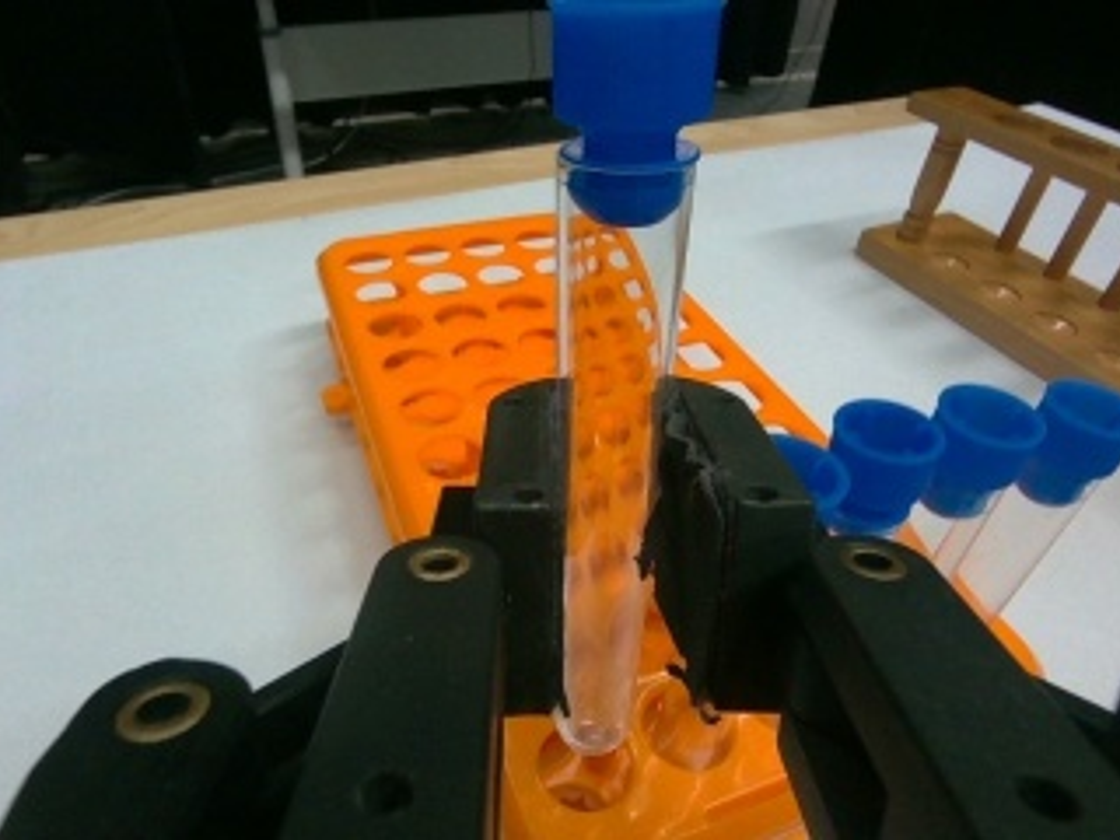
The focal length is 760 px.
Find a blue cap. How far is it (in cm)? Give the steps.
Location: (988, 425)
Endpoints: (977, 513), (993, 391)
Size in pixels = sqrt((993 - 977)^2 + (513 - 391)^2) = 123 px
Real size ≈ 2.1 cm
Distance = focal length * real size / size in pixels = 760 * 2.1 / 123 = 13.0 cm
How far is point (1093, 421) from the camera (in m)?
0.131
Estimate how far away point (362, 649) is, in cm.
6.1
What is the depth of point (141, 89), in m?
1.498
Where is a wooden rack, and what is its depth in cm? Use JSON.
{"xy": [1055, 323], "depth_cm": 34.1}
